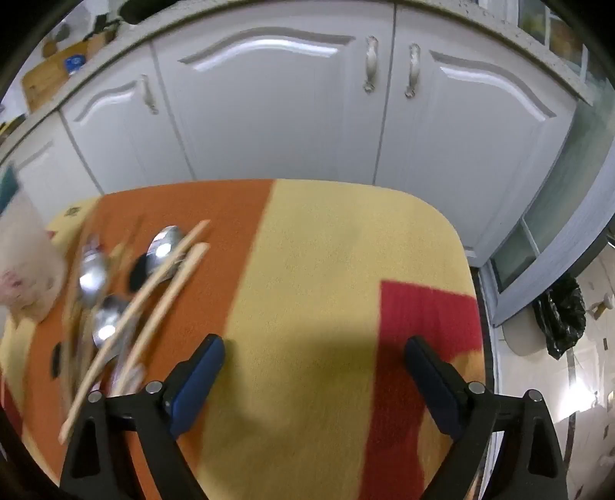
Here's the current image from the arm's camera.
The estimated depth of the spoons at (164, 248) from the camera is 145 mm.
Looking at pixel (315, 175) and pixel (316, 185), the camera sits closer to pixel (316, 185).
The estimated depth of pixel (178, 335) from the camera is 126 mm.
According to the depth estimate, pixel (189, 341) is 124 mm from the camera.
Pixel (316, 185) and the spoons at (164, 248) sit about 130 mm from each other.
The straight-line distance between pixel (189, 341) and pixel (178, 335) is 9 mm.
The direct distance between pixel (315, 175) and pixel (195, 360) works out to 479 mm.
